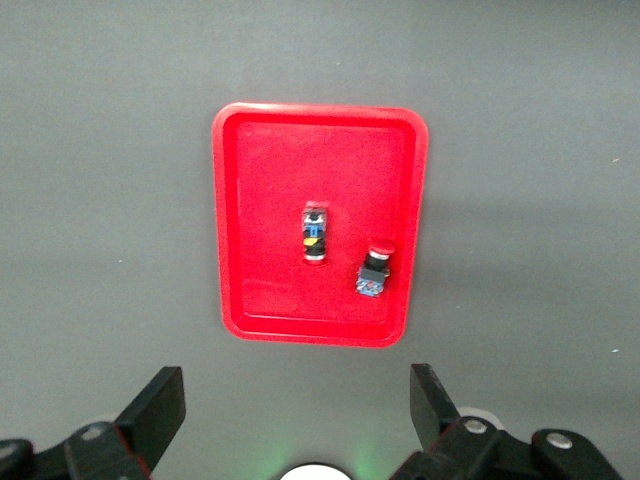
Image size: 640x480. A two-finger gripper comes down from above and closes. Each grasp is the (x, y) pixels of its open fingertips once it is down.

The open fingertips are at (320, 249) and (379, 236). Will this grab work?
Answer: No

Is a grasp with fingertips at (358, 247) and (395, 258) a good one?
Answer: Yes

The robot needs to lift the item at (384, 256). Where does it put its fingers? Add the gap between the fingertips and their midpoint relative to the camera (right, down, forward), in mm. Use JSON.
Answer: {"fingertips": [[354, 257], [394, 271]], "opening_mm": 60, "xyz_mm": [72, 28, 541]}

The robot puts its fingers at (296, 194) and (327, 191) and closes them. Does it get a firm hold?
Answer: No

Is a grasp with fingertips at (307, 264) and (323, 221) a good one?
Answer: No

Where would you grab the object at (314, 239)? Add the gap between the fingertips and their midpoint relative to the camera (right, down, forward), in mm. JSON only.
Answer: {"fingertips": [[298, 238], [332, 238]], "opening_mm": 48, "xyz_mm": [-11, -8, 537]}

